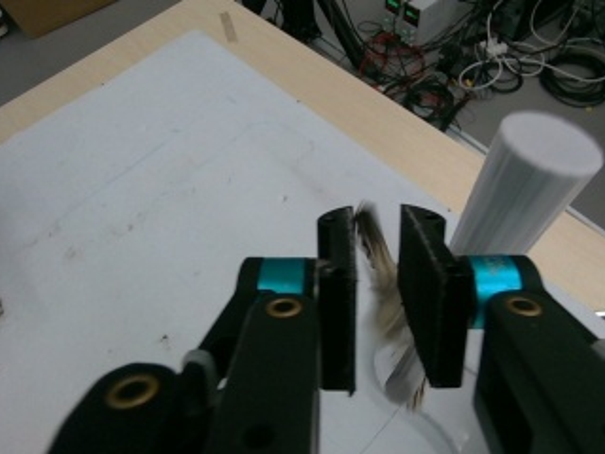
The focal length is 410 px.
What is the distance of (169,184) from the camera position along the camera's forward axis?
0.414 m

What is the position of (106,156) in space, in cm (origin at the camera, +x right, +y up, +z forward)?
(-20.3, 7.4, 44.4)

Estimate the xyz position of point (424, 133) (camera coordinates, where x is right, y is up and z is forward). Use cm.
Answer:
(12.6, 9.6, 41.4)

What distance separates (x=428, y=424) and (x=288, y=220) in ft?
0.655

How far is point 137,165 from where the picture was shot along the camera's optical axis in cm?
43.2

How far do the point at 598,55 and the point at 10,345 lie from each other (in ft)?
5.296

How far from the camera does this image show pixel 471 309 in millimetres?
76

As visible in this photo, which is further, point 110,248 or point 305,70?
point 305,70

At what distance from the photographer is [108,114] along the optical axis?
1.556ft

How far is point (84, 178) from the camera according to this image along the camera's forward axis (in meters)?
0.433

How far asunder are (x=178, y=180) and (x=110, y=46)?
0.929 ft

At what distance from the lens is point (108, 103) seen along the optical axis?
1.587ft

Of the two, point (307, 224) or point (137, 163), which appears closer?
point (307, 224)

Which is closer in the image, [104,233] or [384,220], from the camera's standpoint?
[384,220]

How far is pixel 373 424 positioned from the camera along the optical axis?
286 mm

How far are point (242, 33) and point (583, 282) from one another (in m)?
0.472

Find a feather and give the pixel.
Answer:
[386, 303]

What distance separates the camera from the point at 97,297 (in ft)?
1.197
